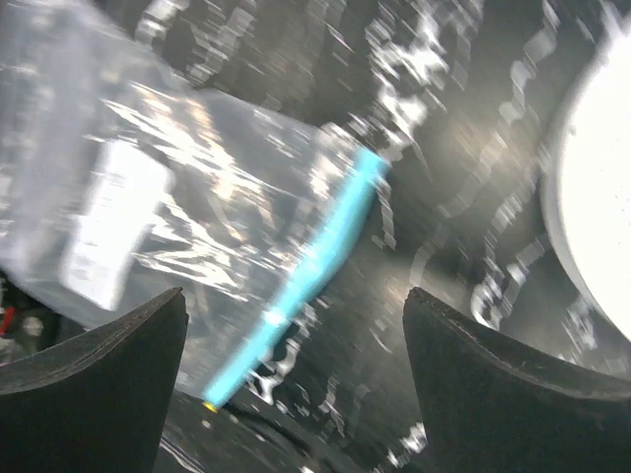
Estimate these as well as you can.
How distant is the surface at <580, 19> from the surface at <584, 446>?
0.269 m
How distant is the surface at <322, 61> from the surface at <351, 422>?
0.261 m
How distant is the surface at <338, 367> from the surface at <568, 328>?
0.151 m
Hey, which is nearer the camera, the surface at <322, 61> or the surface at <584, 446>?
The surface at <584, 446>
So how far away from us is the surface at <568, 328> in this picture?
0.259 m
